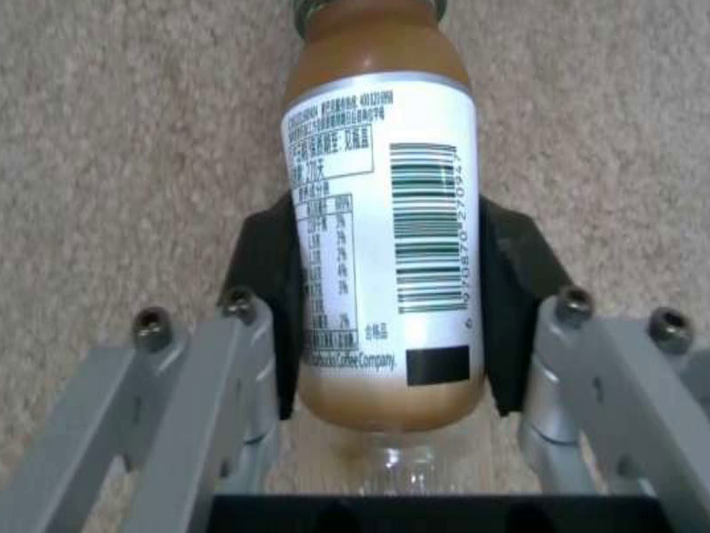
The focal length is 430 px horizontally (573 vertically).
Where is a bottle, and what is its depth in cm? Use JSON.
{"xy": [381, 115], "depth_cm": 9.6}
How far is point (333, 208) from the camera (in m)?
0.099
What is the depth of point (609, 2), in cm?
17.9
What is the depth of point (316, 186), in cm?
10.1
